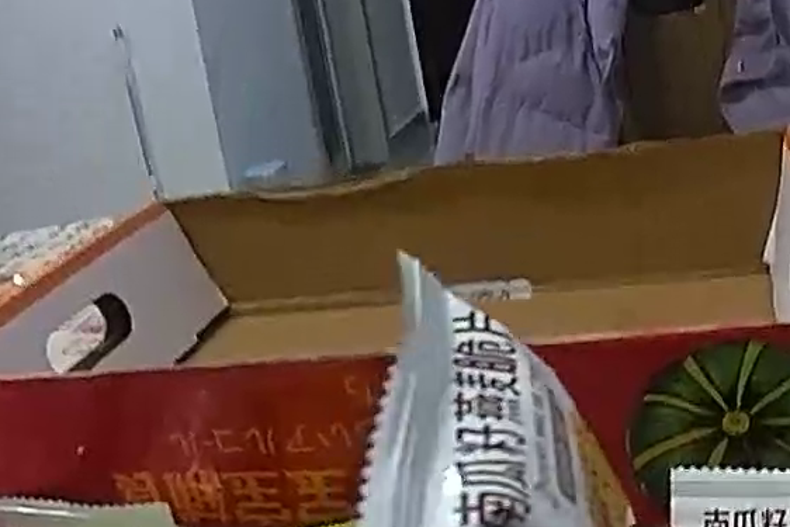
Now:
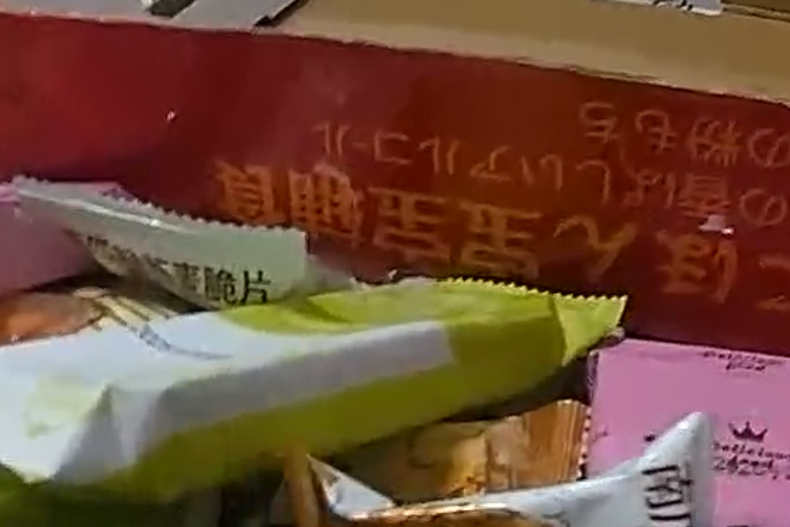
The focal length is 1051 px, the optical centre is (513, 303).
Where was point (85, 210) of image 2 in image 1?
[15, 511]
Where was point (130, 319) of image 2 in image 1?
out of view
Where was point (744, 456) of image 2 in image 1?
out of view
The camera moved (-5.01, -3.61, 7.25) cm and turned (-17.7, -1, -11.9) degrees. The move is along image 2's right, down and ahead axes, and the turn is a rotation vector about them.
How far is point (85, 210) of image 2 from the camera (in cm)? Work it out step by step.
Same point in image 1: (15, 511)
Lens distortion: too large to triangulate
Estimated depth ~ 19.5 cm
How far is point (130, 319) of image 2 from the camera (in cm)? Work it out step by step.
Same point in image 1: out of view, so can't triangulate
Estimated depth ~ 19.7 cm
